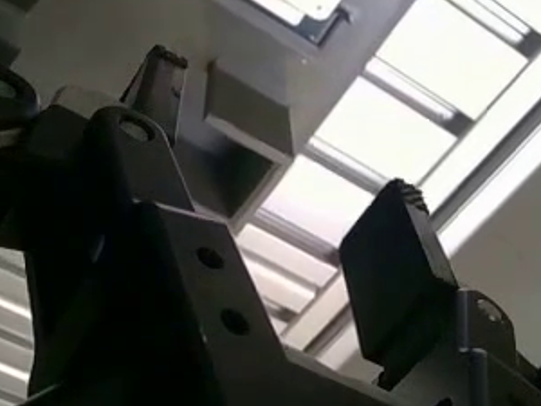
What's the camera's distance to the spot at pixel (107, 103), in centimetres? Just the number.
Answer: 12.1
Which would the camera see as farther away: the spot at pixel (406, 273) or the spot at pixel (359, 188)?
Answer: spot at pixel (359, 188)
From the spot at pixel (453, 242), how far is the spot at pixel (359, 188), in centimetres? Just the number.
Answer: 5.1
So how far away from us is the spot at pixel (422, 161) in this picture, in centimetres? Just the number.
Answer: 28.9
